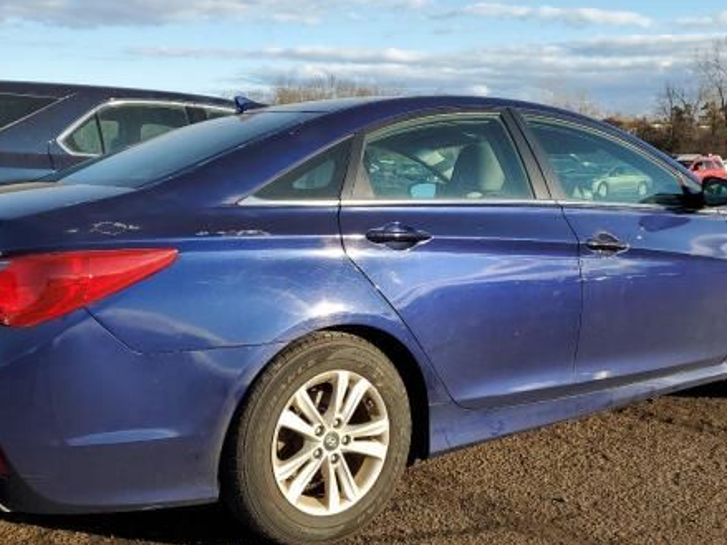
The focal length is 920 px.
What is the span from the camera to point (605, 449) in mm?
4223

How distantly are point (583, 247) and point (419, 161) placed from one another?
83cm

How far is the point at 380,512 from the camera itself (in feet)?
11.1

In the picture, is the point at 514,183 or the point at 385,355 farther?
the point at 514,183

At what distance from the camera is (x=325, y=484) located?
319 centimetres

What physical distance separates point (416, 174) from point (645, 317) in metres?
1.32

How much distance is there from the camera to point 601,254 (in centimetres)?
399

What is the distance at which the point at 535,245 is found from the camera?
3.76m

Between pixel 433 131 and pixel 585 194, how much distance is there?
825 mm

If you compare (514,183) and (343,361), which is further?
(514,183)

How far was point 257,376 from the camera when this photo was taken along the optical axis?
2.97 m

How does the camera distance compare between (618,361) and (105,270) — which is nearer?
(105,270)

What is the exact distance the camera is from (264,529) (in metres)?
3.03

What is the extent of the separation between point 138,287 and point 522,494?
5.90 ft

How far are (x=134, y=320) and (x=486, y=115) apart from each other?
74.5 inches

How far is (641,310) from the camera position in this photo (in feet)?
13.6

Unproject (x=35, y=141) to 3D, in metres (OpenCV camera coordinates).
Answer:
(-2.20, -0.88, 6.20)

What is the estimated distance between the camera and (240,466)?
295 cm

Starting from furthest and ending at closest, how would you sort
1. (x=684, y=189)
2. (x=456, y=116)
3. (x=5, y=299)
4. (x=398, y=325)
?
(x=684, y=189)
(x=456, y=116)
(x=398, y=325)
(x=5, y=299)

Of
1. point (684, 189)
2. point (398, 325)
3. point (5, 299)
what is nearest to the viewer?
point (5, 299)

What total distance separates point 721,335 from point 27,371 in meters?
3.38

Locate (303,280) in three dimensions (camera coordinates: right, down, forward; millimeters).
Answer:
(-199, 28, 3071)

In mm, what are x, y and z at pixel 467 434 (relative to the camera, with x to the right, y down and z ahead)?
(404, 629, 3563)
